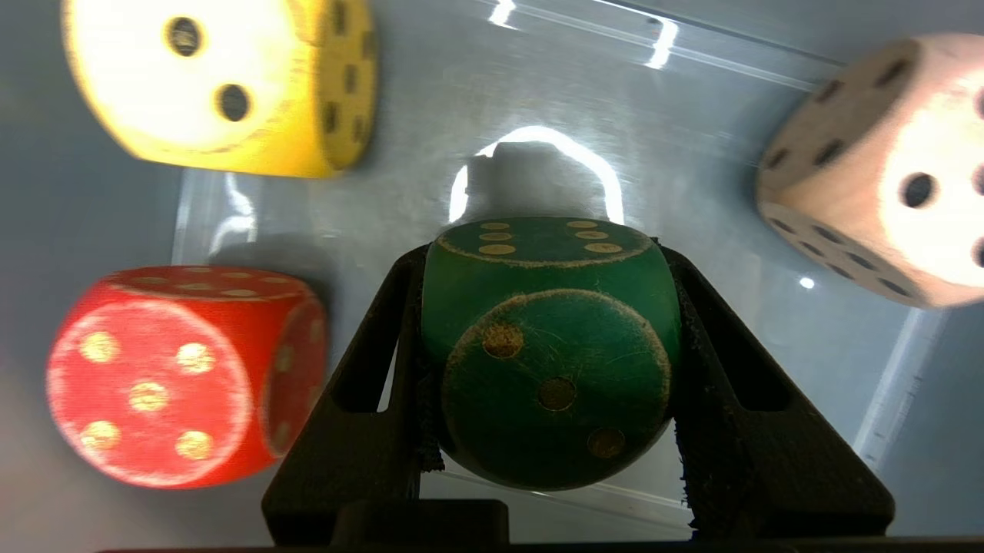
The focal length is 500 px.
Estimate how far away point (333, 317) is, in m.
0.164
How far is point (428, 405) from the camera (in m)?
0.083
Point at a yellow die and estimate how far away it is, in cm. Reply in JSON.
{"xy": [227, 83], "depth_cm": 10.0}
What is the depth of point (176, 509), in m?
0.156
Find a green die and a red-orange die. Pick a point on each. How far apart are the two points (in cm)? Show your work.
Green die: at (551, 313), depth ≈ 7.4 cm
Red-orange die: at (186, 365), depth ≈ 11.4 cm
Gap across the image ≈ 8.1 cm
Depth gap = 11.4 - 7.4 = 4.0 cm
Straight-line distance = √(gap across the image² + depth gap²) = √(8.1² + 4.0²) = 9.0 cm
